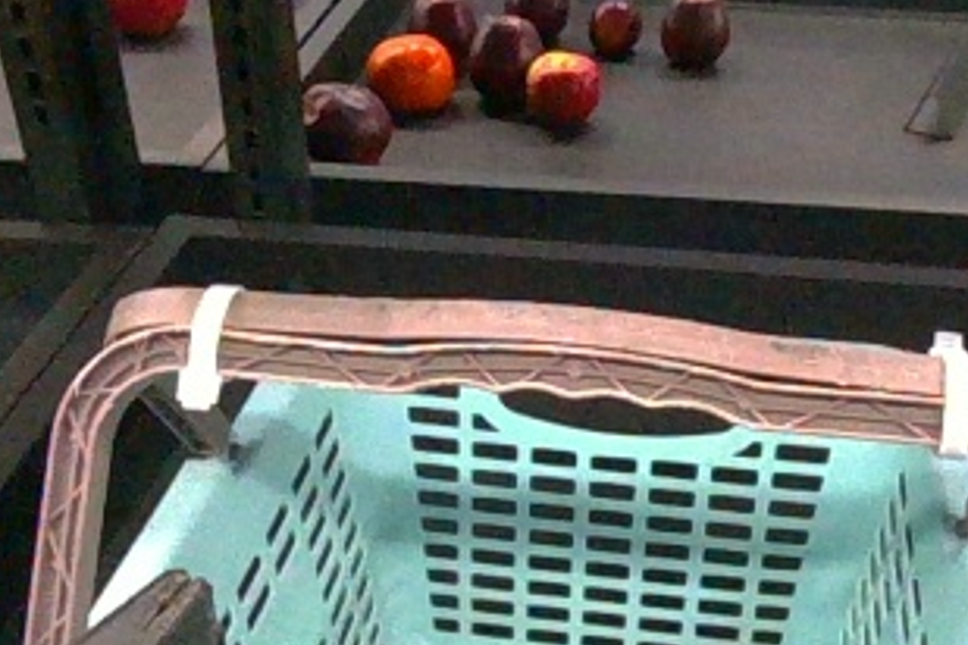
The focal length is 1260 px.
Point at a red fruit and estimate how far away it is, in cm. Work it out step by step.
Location: (565, 82)
Opposite edges: (563, 51), (563, 129)
Span in the image = 129 - 51 = 78 px
Real span ≈ 7.7 cm
Depth = focal length · real span / span in the image = 1260 · 7.7 / 78 = 124.4 cm
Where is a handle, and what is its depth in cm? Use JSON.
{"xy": [280, 339], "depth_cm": 31.7}
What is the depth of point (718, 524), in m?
0.582
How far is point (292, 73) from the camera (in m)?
0.836
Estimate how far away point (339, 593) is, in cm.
54.1
